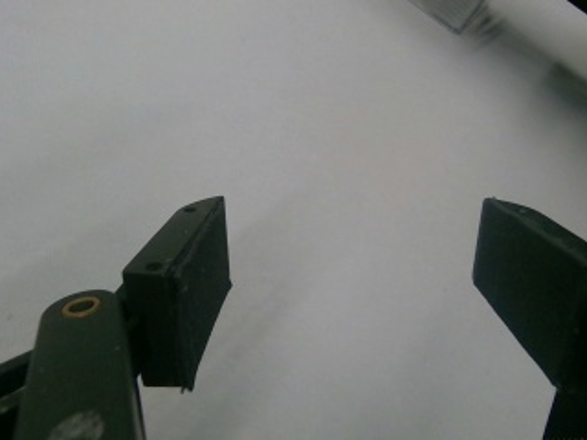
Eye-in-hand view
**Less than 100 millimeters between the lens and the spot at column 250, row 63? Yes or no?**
No

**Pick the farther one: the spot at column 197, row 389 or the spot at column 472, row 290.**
The spot at column 472, row 290

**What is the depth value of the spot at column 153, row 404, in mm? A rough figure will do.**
136 millimeters

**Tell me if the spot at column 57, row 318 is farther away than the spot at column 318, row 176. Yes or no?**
No

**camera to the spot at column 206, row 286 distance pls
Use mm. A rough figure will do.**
88 millimeters

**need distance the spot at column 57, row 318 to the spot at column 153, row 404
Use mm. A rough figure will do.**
82 millimeters

